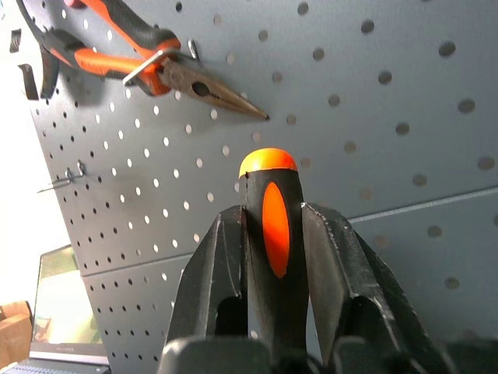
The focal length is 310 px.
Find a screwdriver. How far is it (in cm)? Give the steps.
Location: (271, 227)
Edge pixels: (267, 148), (283, 351)
Size in pixels = sqrt((283 - 267)^2 + (351 - 148)^2) = 204 px
Physical size: about 6.5 cm
Depth = focal length * physical size / size in pixels = 310 * 6.5 / 204 = 9.9 cm
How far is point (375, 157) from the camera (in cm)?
15.3
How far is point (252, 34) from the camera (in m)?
0.177
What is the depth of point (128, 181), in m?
0.260
